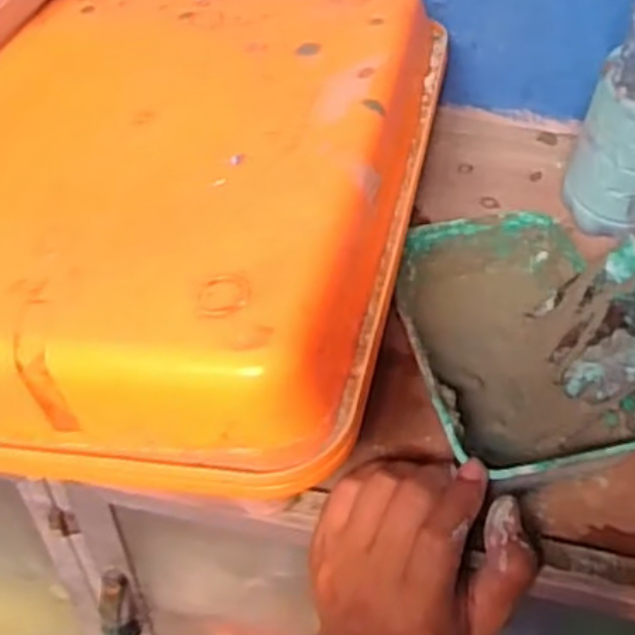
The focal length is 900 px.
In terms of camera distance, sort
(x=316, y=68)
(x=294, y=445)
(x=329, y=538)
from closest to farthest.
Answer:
(x=294, y=445) < (x=329, y=538) < (x=316, y=68)

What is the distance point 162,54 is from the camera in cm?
50.2

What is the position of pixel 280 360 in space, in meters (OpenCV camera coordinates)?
(-0.013, 0.015, 0.342)

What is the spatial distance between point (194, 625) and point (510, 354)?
0.278m

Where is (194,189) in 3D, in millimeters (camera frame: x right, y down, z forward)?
(-56, -59, 412)

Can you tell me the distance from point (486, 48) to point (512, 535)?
328mm

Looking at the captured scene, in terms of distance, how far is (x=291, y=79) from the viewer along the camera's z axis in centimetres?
47.0

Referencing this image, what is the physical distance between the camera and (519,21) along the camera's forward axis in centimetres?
56.2

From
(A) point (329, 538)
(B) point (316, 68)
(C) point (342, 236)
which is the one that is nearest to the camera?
(C) point (342, 236)

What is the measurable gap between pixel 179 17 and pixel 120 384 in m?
0.263

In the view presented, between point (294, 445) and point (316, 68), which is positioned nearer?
point (294, 445)

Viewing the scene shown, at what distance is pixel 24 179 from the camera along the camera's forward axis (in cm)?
43.8

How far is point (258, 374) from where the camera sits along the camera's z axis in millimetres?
345

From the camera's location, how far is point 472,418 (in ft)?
1.603

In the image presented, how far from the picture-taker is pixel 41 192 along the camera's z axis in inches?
16.92

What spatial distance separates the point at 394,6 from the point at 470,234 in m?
0.143

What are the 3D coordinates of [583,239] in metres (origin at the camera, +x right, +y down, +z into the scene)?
(0.175, -0.051, 0.579)

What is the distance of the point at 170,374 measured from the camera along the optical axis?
1.159ft

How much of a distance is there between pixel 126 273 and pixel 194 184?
59 millimetres

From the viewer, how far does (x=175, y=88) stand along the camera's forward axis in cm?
47.6

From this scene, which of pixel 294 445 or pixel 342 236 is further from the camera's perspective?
pixel 342 236

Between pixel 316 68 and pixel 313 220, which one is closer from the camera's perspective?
pixel 313 220

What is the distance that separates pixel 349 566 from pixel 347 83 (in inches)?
9.24
